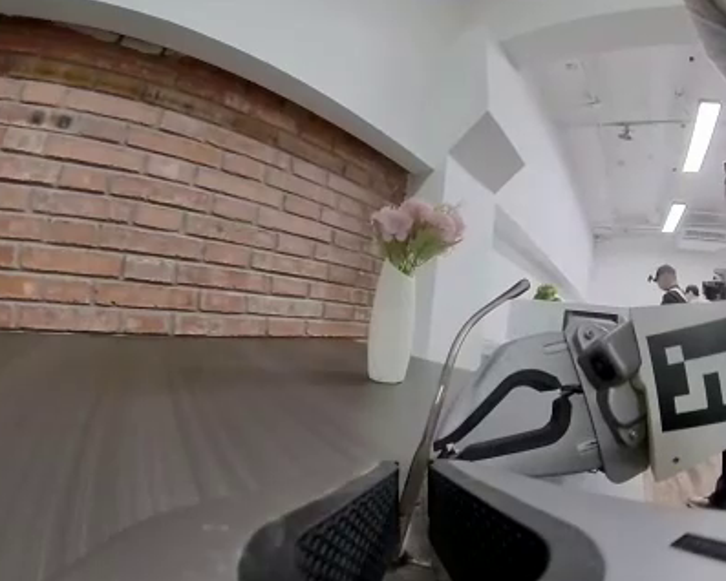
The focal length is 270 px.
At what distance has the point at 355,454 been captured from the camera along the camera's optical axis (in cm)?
21.0

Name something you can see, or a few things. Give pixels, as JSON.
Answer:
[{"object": "brick wall", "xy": [66, 200]}]

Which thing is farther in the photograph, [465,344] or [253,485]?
[465,344]

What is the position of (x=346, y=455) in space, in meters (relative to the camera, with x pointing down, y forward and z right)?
(0.136, 0.206, -0.017)

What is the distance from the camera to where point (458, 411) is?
166 millimetres

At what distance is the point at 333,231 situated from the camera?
0.91 metres

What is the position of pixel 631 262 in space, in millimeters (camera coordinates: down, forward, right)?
(-612, 3330, 4447)

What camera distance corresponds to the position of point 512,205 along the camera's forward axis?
1469 mm

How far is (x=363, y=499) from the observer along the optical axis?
7.3 cm

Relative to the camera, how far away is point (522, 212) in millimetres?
1563

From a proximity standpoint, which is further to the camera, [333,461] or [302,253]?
[302,253]

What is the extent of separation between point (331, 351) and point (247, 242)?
371 millimetres

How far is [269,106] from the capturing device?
2.444 feet

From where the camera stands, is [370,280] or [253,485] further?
[370,280]

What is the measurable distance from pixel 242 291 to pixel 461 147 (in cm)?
92.3

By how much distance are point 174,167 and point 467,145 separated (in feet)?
3.15

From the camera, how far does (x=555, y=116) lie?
218.9cm

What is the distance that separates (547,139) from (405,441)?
283.5 centimetres
